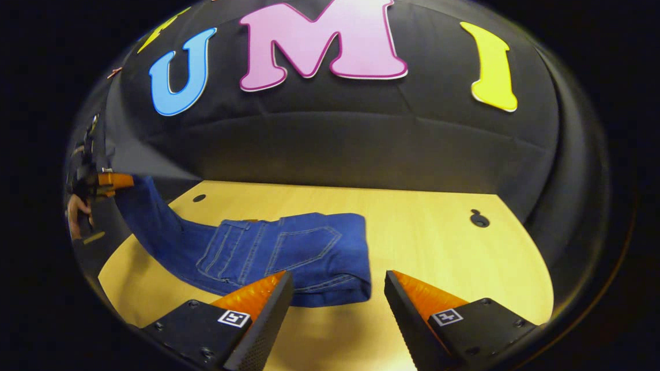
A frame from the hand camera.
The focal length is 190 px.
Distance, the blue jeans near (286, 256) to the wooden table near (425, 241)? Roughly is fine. about 26 cm
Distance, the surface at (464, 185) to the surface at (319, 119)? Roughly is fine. about 42 cm
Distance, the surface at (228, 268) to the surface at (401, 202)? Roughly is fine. about 40 cm
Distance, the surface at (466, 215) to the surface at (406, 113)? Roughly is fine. about 30 cm
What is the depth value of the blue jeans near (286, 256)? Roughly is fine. about 27 cm
